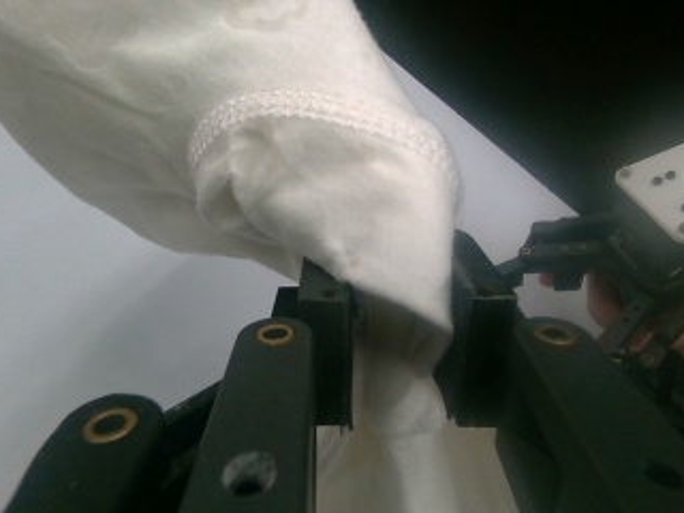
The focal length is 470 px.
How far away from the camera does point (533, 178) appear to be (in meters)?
0.474

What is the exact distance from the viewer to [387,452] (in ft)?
0.297

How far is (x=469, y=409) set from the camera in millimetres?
85

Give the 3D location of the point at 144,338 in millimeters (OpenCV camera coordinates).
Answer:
(-108, 45, 251)

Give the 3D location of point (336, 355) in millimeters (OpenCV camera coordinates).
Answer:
(-1, 17, 81)

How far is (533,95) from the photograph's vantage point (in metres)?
0.467

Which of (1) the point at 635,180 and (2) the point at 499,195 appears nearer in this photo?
(1) the point at 635,180

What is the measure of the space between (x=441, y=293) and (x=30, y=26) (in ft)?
0.322

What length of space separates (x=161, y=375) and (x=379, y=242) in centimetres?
20.1

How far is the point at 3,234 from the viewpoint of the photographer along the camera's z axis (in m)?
0.246

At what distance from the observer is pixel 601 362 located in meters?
0.067

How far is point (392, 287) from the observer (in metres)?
0.084

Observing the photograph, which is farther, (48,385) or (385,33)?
(385,33)

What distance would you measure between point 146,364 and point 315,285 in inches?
7.72

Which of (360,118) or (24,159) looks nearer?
(360,118)

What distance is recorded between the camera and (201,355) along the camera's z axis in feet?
0.848

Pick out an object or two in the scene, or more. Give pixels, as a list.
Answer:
- lace-trimmed hem [313, 107]

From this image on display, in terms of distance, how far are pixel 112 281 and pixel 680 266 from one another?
31.3 centimetres
